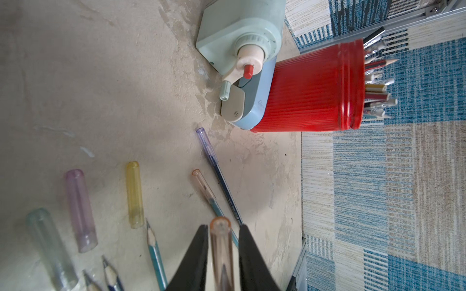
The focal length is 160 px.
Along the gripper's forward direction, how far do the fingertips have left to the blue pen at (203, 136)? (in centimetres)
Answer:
Along where the gripper points, the separation between its tips and the blue pen at (203, 136) is 10.1 cm.
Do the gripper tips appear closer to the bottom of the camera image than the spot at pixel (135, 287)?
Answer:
No.
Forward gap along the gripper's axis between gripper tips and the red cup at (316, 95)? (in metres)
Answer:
Only counting the approach direction, the red cup at (316, 95) is forward of the fingertip plane by 0.135 m.
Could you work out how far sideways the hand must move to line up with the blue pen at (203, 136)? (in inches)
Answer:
Measured left/right from the fingertips, the blue pen at (203, 136) sits 1.0 in to the left.
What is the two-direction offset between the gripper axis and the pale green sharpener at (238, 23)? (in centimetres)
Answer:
Aligning the claw with the pale green sharpener at (238, 23) in the gripper's frame takes 1.2 cm to the right and 11.0 cm up.
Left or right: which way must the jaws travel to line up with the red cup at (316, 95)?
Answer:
Aligning the TCP with the red cup at (316, 95) requires a shift to the right.
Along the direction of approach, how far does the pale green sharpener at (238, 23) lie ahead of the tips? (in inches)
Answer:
Projected onto the approach axis, the distance from the fingertips to the pale green sharpener at (238, 23) comes to 4.5 in.
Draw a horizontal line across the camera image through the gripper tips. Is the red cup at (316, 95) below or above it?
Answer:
In the camera image, the red cup at (316, 95) is above the gripper tips.
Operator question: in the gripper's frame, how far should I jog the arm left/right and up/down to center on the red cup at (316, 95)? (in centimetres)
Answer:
To center the red cup at (316, 95) on the tool axis, the gripper moves 10.9 cm to the right and 4.6 cm up.
